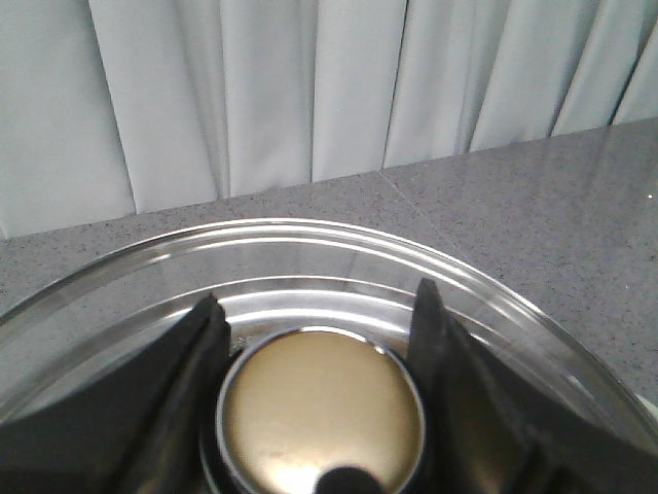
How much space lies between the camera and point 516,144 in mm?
678

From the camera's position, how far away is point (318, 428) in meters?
0.090

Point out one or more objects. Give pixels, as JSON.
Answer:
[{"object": "glass lid", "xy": [309, 248]}]

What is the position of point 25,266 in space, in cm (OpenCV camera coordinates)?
(-25.9, 3.6, 43.2)

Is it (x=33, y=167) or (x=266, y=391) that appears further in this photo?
(x=33, y=167)

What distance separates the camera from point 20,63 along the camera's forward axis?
385 mm

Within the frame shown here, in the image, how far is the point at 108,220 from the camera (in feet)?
1.609

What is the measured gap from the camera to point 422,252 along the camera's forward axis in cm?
18.4

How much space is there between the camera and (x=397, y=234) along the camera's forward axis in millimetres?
502

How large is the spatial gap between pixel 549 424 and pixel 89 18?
431 mm

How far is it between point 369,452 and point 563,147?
681 millimetres

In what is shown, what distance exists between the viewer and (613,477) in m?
0.062

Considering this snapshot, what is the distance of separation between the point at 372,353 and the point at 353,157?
0.489 meters

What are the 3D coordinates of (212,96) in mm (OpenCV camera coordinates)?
(-110, -119, 471)

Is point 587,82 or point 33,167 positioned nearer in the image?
point 33,167

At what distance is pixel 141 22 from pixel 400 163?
0.331m

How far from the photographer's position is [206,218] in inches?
19.82

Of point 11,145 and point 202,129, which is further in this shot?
point 202,129
